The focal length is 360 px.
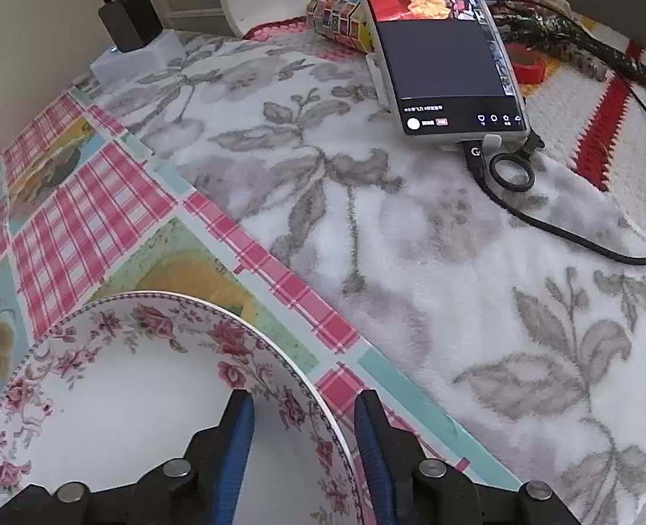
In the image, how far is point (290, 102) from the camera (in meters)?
0.23

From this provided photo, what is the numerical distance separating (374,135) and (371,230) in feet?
0.20

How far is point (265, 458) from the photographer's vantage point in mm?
110

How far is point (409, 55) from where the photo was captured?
0.17m

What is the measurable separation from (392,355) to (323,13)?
0.937 ft

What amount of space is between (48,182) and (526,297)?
1.146 ft

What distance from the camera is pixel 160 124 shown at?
244mm

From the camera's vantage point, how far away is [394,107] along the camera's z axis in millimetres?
172

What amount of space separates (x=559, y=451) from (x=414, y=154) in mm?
154

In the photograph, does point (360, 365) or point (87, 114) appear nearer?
point (360, 365)

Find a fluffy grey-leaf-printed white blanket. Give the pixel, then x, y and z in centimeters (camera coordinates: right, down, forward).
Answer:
(412, 243), at (3.9, -0.9, 15.5)

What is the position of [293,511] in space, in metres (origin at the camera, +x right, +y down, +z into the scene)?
(-0.009, 0.080, 0.097)

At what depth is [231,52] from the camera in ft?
0.96

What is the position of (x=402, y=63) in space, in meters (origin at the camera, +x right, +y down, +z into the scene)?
(0.043, -0.107, 0.168)

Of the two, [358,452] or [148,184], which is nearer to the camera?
[358,452]

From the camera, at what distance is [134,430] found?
0.404 ft

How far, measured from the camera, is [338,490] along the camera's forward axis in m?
0.09

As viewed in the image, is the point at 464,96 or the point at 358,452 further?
the point at 464,96

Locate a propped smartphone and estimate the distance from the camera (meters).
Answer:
[435, 39], 0.165 meters
